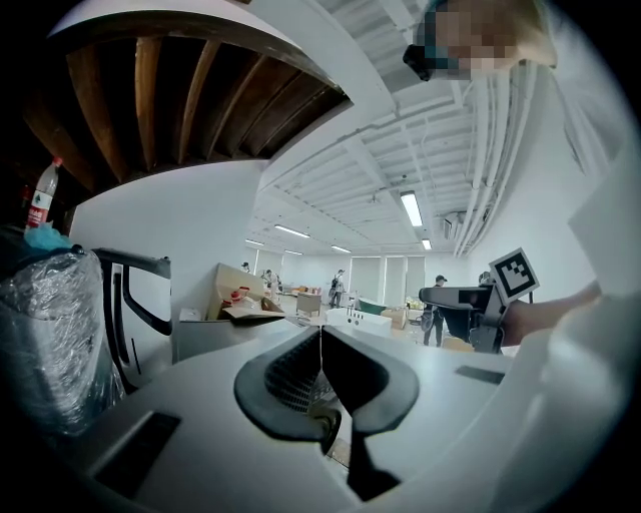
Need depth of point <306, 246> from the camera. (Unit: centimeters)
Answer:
543.4 centimeters
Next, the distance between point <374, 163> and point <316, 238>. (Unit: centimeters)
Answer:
341.2 centimeters
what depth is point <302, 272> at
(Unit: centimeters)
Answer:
597.9 centimeters
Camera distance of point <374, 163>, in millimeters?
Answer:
1612 millimeters
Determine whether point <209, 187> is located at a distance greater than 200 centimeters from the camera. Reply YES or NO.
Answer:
NO
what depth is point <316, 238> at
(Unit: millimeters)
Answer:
4892 millimeters
